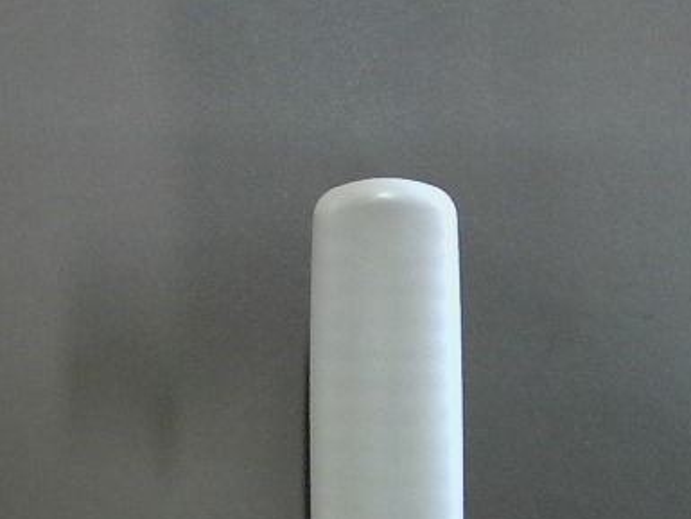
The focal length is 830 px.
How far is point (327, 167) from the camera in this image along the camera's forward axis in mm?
286

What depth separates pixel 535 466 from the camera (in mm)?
273

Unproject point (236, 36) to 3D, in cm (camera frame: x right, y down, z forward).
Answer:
(-3.8, -7.7, 29.2)

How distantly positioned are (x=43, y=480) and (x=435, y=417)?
0.139 metres

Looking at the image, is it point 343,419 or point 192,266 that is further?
point 192,266

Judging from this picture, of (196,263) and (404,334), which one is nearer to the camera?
(404,334)

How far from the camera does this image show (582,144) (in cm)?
28.8

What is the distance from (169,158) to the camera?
286 millimetres

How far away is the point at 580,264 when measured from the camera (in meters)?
0.283

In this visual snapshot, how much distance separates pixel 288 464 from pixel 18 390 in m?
0.096

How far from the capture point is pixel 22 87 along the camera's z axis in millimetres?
288

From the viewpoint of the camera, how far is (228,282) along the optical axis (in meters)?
0.280

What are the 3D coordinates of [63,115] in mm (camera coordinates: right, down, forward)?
(-99, -50, 287)

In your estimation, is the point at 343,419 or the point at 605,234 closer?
the point at 343,419

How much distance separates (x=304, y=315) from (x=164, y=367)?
51 mm

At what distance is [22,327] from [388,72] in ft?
0.503

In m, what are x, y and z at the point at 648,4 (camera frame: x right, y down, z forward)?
(0.101, -0.085, 0.295)

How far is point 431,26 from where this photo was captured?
293 mm

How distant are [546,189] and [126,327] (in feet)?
0.489

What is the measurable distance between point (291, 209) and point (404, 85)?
0.188 ft

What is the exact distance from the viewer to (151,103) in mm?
288
